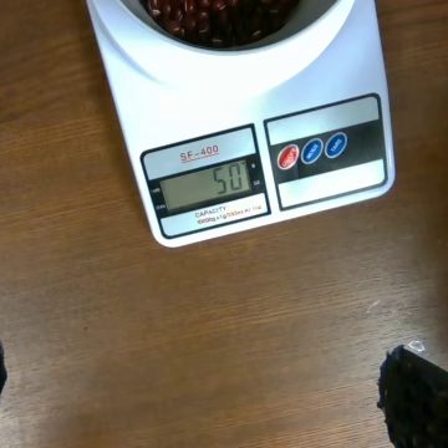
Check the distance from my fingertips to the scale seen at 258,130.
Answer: 16.7 centimeters
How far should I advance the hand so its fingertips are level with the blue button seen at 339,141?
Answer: 16.4 centimeters
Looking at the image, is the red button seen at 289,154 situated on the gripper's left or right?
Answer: right
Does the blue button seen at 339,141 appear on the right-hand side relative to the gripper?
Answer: yes
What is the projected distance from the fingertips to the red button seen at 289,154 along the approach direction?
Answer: 16.1 centimeters
